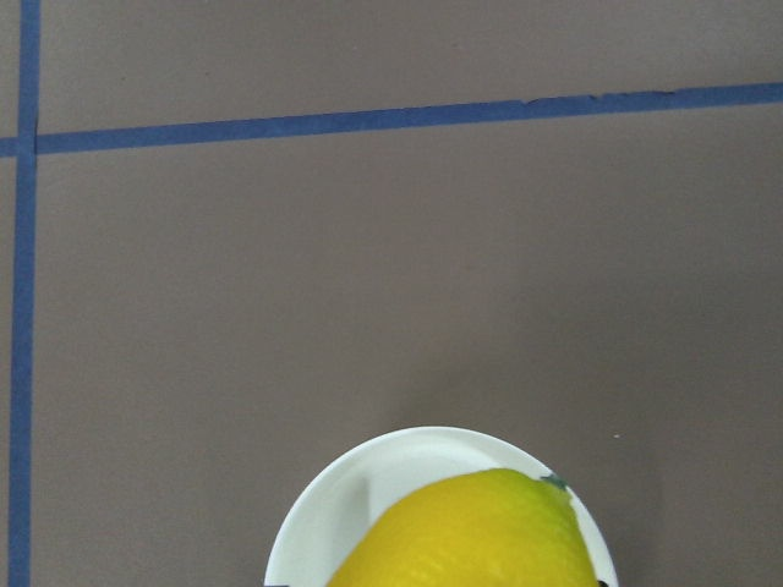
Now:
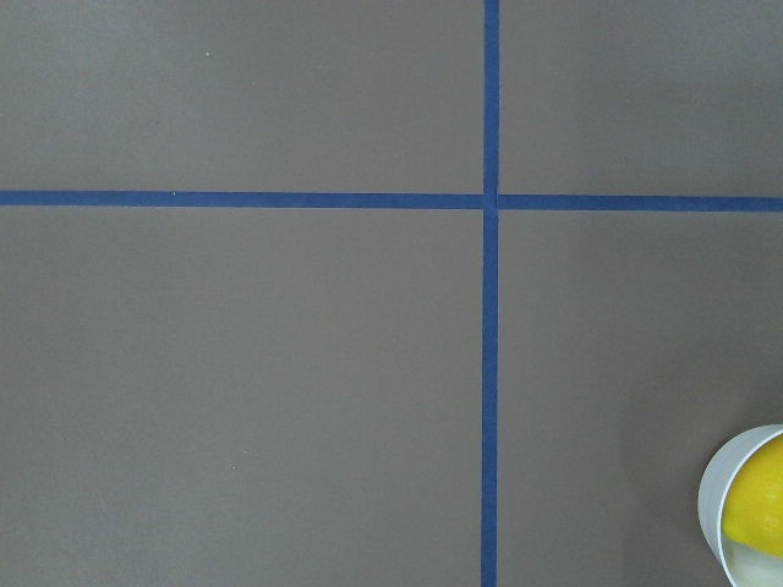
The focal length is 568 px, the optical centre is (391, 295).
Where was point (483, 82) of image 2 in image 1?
out of view
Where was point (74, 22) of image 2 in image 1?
out of view
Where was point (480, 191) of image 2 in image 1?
[13, 133]
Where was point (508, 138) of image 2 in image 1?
[50, 63]
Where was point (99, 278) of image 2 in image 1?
out of view
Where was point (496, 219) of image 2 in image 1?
[33, 168]
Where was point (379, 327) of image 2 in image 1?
out of view
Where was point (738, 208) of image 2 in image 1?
[358, 126]
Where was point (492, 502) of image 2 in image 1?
[22, 569]
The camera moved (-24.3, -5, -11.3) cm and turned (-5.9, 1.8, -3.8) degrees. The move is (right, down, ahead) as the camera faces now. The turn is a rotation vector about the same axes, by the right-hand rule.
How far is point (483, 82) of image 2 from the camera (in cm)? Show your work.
Match in image 1: out of view, so can't triangulate
Estimated depth ≈ 37.1 cm
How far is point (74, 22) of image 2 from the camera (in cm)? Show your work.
Match in image 1: out of view, so can't triangulate
Estimated depth ≈ 37.6 cm
